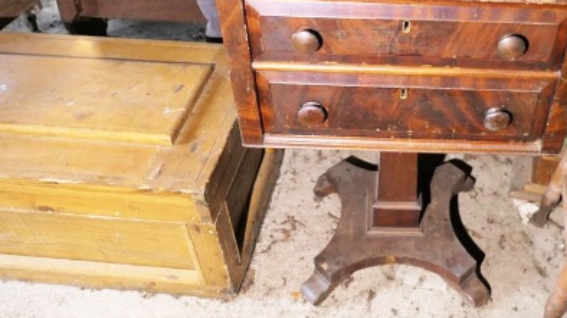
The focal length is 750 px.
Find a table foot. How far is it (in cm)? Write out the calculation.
Pixel: (395, 241)
Edge pixels: (337, 229), (466, 249)
Apparent size = √((466 - 337)² + (249 - 229)²) = 131 px
True size ≈ 27.0 cm
Depth = focal length × true size / apparent size = 750 × 27.0 / 131 = 154.6 cm
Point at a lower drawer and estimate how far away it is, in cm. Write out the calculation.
Pixel: (402, 107)
Edge pixels: (261, 101), (546, 110)
Apparent size = √((546 - 261)² + (110 - 101)²) = 285 px
True size ≈ 44.8 cm
Depth = focal length × true size / apparent size = 750 × 44.8 / 285 = 117.9 cm
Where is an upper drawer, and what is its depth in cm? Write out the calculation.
Pixel: (407, 33)
Edge pixels: (249, 28), (566, 36)
Apparent size = √((566 - 249)² + (36 - 28)²) = 317 px
True size ≈ 46.3 cm
Depth = focal length × true size / apparent size = 750 × 46.3 / 317 = 109.5 cm
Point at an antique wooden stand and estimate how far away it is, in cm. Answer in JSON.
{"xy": [403, 52], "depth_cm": 111.2}
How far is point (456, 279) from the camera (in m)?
1.495
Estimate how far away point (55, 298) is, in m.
1.496
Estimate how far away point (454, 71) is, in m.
1.125
